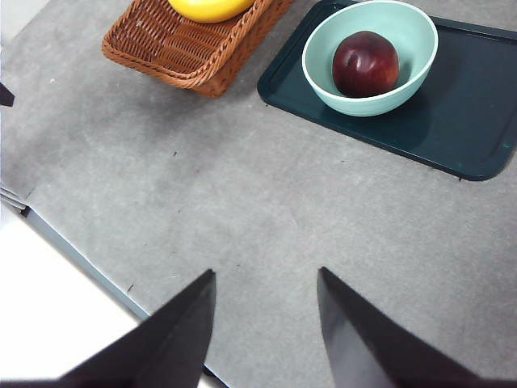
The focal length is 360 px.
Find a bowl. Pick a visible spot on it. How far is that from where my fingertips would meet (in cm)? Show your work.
Where the fingertips would meet: pixel (267, 280), depth ≈ 12.3 cm
Bowl: pixel (397, 20), depth ≈ 35.5 cm
Forward = object depth - fingertip depth = 35.5 - 12.3 = 23.2 cm
Right of the fingertips ≈ 12.8 cm
Down from the fingertips ≈ -19.7 cm
Distance = √(forward² + right² + down²) = √(23.2² + 12.8² + (-19.7)²) = 33.0 cm
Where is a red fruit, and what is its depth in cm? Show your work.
Location: (365, 64)
Opposite edges: (333, 66), (397, 61)
Size in the image = √((397 - 333)² + (66 - 61)²) = 64 px
Actual size ≈ 5.8 cm
Depth = focal length × actual size / size in the image = 360 × 5.8 / 64 = 32.6 cm
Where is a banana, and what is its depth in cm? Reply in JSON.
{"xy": [198, 12], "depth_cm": 46.4}
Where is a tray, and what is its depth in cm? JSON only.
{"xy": [456, 127], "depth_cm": 33.5}
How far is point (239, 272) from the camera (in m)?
0.343
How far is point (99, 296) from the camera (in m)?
0.380
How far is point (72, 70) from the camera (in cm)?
57.1
